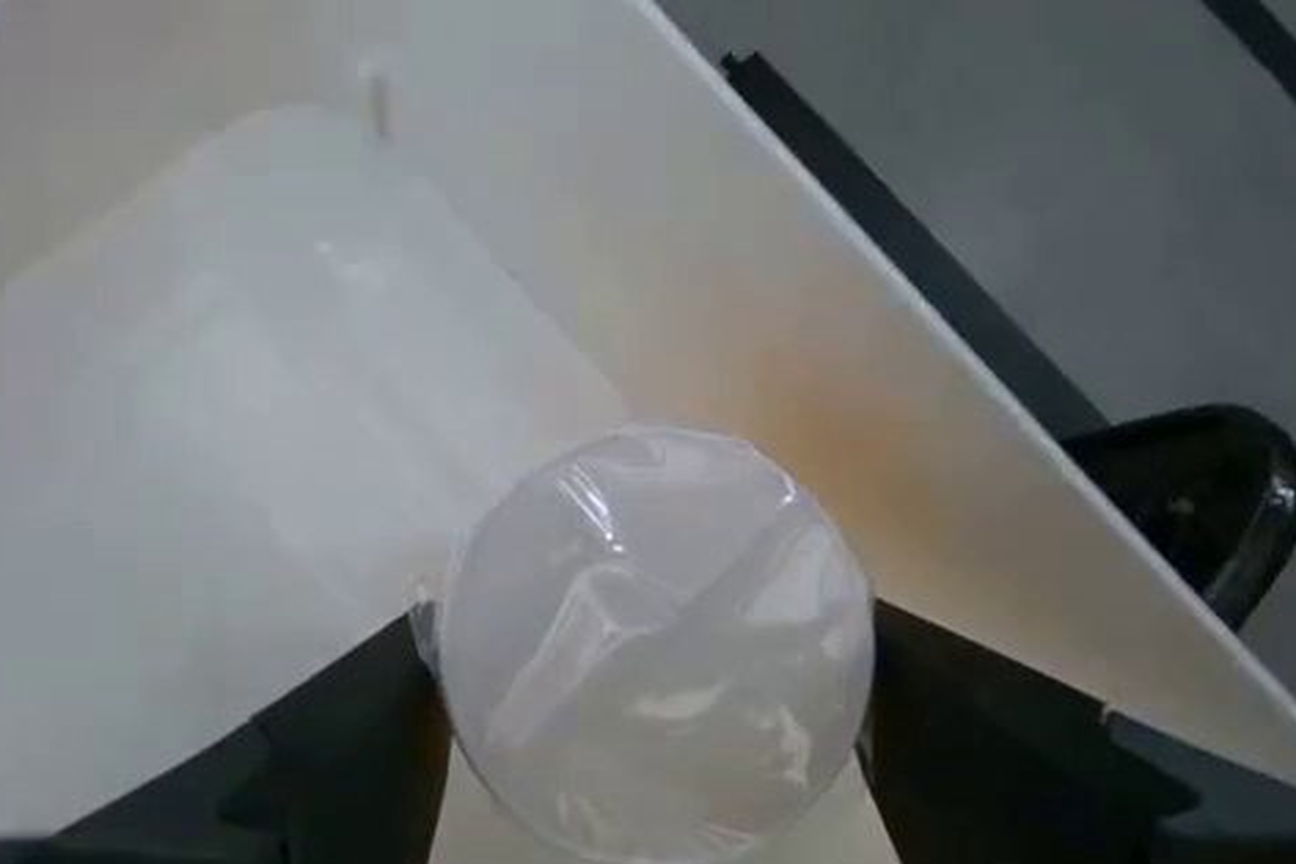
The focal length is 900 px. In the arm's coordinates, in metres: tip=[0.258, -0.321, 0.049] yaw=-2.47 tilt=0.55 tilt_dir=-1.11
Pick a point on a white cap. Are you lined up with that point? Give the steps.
White cap: pixel (659, 722)
Spot straight below the gripper: (662, 650)
Offset right in the picture ≈ -0.004 m
Offset up in the picture ≈ -0.007 m
Picture right, in the arm's axes = (cos(yaw), sin(yaw)) = (cos(-2.47), sin(-2.47)) = (-0.783, -0.622)
Picture up, in the arm's axes = (-sin(yaw), cos(yaw)) = (0.622, -0.783)
Move = offset right · picture right + offset up · picture up = -0.004 · (-0.783, -0.622) + (-0.007) · (0.622, -0.783) = (-0.001, 0.008) m
Goal = tip + move = (0.258, -0.321) + (-0.001, 0.008) = (0.257, -0.313) m
Distance to move = √((-0.001)² + 0.008²) = 0.008 m
Lined up (within 0.02 m)? 0.008 < 0.02, so yes
